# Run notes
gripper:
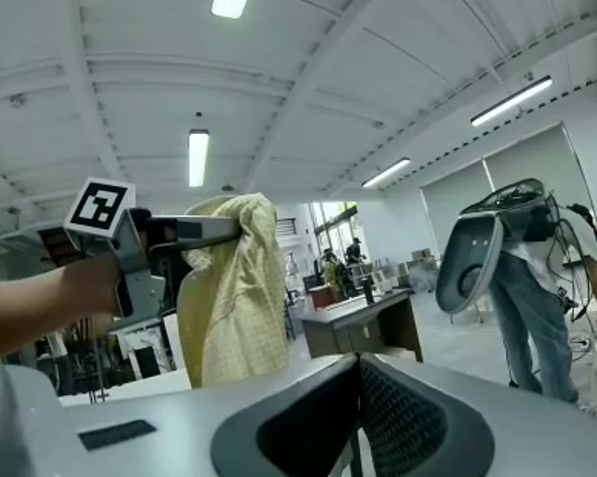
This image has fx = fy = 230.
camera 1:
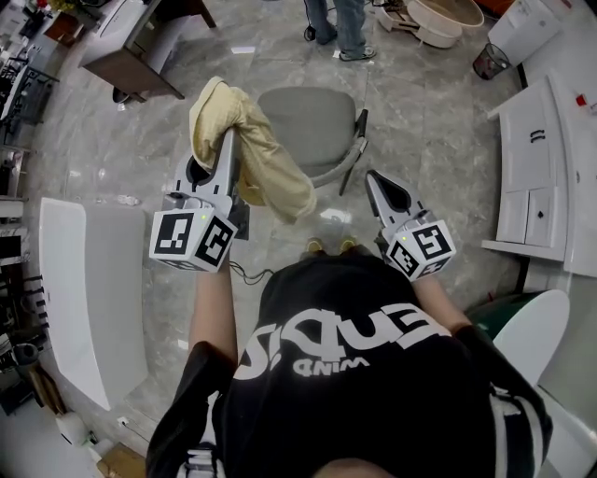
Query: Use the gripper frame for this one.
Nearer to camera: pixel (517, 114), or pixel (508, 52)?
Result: pixel (508, 52)
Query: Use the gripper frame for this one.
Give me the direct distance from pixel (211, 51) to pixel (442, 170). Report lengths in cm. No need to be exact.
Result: 419
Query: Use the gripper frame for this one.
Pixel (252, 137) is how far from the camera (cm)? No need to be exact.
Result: 289
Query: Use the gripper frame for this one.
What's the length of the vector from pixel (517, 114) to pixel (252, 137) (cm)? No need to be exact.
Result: 415
